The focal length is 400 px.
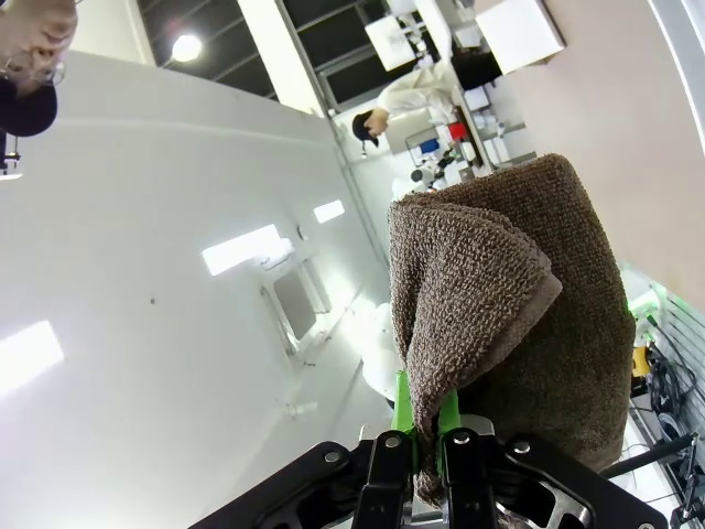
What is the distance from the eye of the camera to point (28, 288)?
124.3cm

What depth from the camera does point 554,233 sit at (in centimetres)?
13.3

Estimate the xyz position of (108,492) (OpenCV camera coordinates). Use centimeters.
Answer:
(-96.9, 87.4, 126.4)

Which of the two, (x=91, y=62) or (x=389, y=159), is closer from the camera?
(x=91, y=62)

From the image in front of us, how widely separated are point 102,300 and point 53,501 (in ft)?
3.051

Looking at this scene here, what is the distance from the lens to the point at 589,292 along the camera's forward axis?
13.1cm

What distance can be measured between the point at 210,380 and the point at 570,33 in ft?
7.087

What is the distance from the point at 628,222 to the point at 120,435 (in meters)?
1.842

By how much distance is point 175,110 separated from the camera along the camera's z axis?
2536 millimetres

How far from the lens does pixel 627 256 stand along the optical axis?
0.522m

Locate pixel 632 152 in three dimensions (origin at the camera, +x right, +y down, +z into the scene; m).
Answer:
(0.352, -0.153, 0.390)

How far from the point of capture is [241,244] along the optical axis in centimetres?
282.4

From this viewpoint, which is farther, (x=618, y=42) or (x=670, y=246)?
(x=670, y=246)

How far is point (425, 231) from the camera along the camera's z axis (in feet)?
0.411

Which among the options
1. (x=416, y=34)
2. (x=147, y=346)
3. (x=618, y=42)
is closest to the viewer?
(x=618, y=42)

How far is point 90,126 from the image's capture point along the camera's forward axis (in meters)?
1.766

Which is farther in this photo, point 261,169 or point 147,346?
point 261,169

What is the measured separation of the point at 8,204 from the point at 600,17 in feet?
6.270

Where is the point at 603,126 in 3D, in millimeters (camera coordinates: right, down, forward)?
(352, -207, 448)

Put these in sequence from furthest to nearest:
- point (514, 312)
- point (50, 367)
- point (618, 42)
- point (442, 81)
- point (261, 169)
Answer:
1. point (261, 169)
2. point (442, 81)
3. point (50, 367)
4. point (618, 42)
5. point (514, 312)

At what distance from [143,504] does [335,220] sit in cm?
376.4

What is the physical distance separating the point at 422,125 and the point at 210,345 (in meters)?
4.684

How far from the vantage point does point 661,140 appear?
308mm
